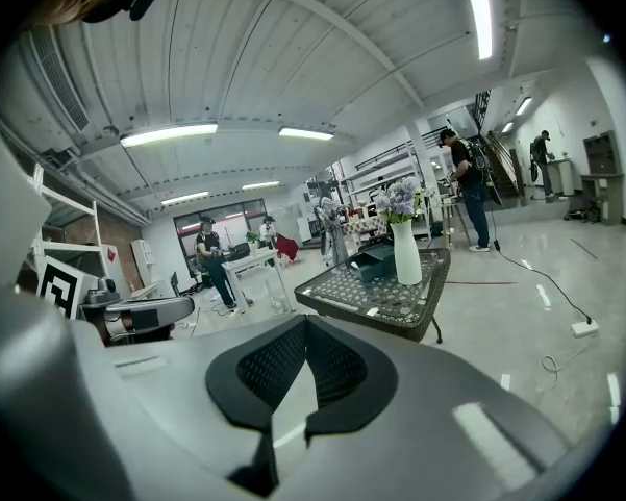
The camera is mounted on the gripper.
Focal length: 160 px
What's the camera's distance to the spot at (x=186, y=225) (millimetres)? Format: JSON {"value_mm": 4448}
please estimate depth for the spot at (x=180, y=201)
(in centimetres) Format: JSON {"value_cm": 410.9}
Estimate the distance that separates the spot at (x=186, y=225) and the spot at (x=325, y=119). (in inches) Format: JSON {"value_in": 206.7}
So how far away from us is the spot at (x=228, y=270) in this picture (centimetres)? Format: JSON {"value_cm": 146.1}
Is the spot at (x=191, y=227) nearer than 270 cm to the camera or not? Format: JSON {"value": false}
